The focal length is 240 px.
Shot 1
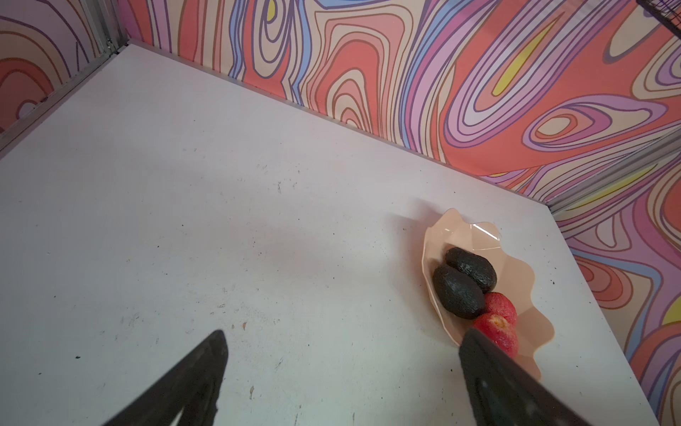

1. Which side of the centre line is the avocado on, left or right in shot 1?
right
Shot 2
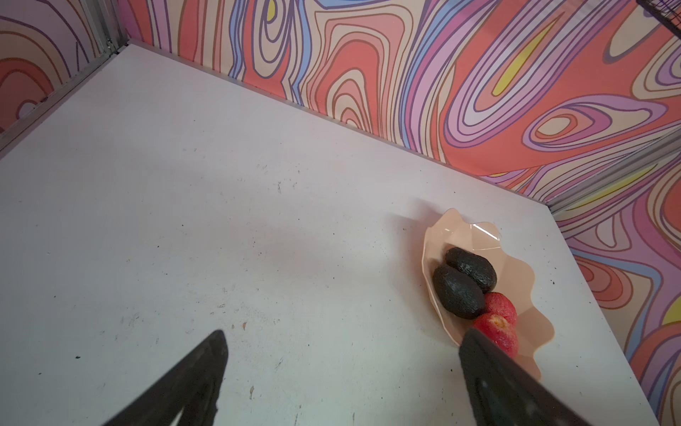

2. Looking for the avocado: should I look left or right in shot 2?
right
